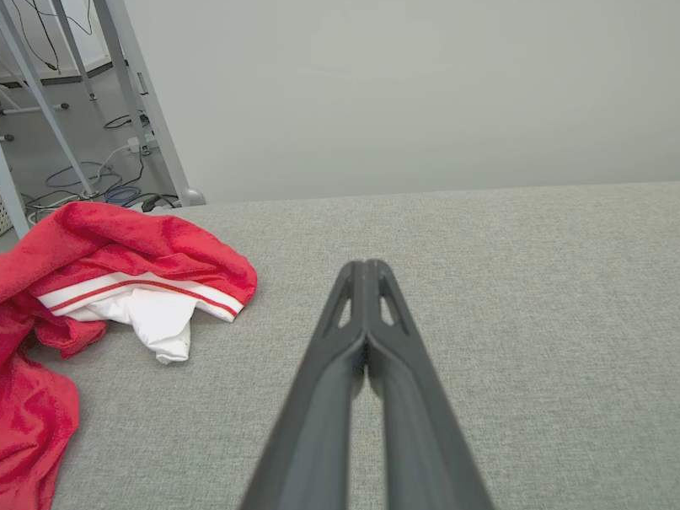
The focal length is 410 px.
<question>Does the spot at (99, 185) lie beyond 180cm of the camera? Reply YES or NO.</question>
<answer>NO</answer>
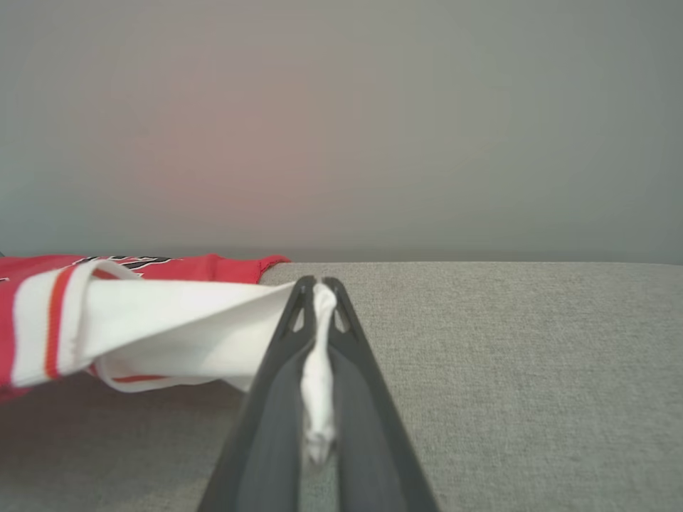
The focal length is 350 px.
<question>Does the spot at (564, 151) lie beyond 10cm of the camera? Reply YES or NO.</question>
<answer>YES</answer>
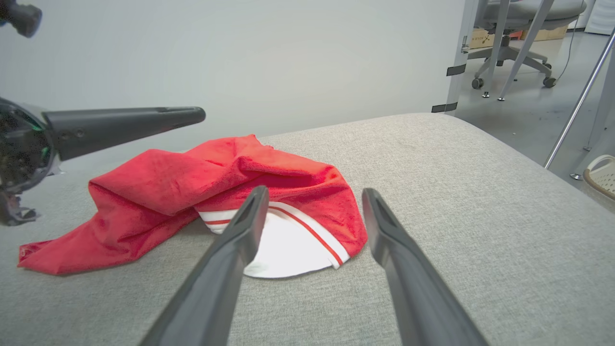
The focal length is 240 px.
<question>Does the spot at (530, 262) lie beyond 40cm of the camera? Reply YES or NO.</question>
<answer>NO</answer>
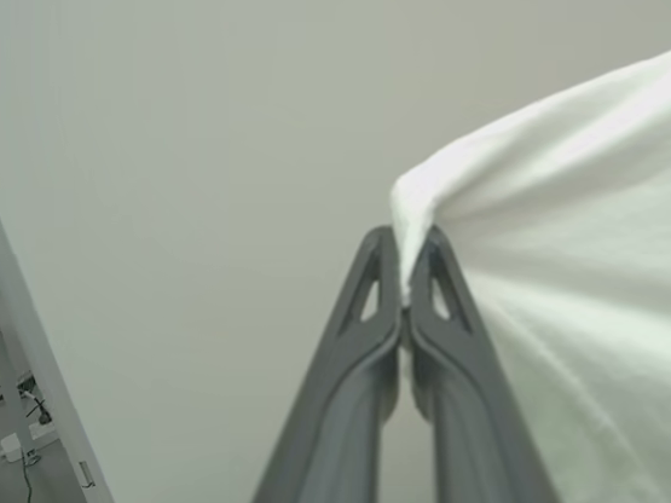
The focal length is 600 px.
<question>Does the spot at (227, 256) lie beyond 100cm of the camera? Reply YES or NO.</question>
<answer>NO</answer>
